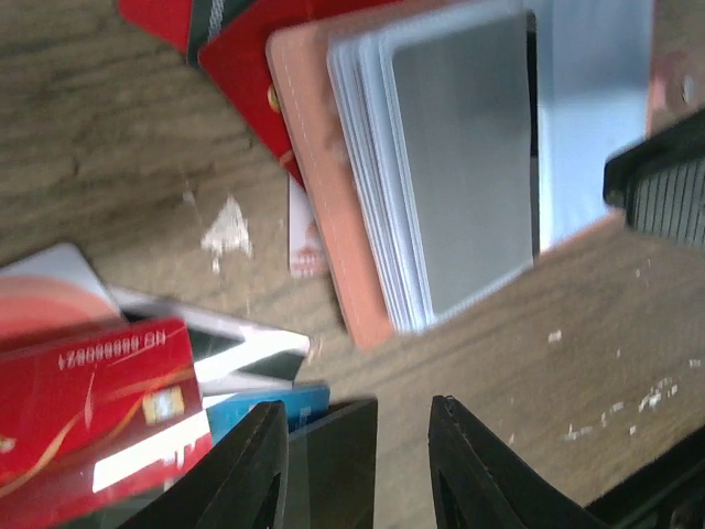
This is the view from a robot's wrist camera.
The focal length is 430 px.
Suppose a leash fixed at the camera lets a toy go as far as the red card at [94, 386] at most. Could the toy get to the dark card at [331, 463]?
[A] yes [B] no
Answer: [B]
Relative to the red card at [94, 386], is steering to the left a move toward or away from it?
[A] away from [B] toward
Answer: [B]
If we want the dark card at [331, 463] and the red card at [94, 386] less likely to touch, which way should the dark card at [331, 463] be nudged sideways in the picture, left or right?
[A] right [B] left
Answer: [A]
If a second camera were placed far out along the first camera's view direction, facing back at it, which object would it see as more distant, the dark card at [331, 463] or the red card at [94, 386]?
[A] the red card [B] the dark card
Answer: [A]
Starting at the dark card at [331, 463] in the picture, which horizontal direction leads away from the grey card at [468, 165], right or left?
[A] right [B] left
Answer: [B]
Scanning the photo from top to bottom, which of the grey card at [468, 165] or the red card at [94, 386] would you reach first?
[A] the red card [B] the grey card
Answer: [B]
